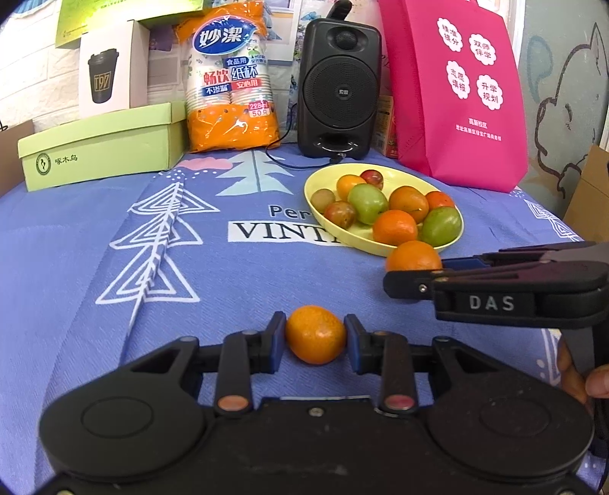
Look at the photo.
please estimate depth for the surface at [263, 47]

About 14.9 inches

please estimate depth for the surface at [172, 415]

About 2.0 inches

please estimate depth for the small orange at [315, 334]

About 5.2 inches

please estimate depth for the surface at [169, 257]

About 8.1 inches

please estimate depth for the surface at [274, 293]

About 7.6 inches

